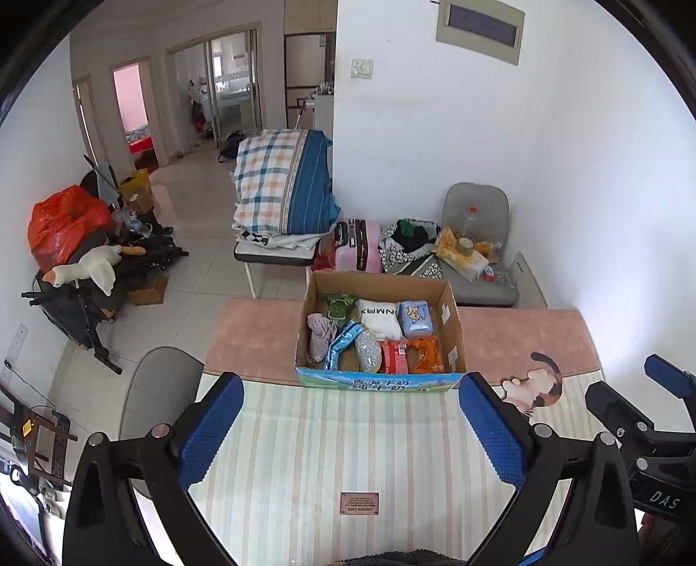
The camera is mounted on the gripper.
Locate the striped worktop with one point. -> (331, 453)
Distance between the point at (530, 236) and the point at (350, 308) please
In centimetres, please. -> 103.4 centimeters.
